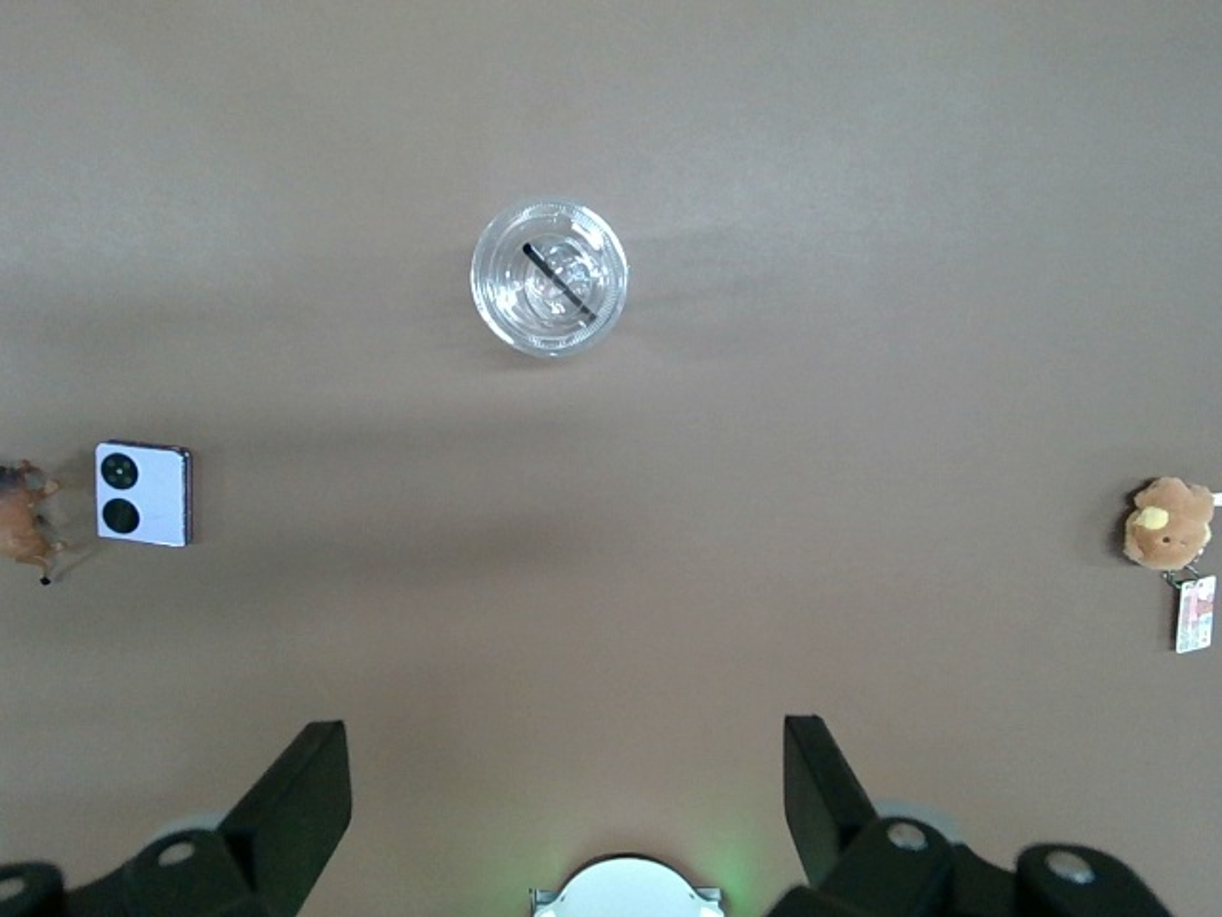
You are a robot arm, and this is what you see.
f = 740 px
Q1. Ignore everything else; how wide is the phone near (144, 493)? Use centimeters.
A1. roughly 8.4 cm

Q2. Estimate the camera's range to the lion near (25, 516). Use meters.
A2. roughly 0.615 m

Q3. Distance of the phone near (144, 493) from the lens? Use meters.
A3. roughly 0.628 m

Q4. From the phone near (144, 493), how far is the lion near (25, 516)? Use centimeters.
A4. roughly 9.5 cm

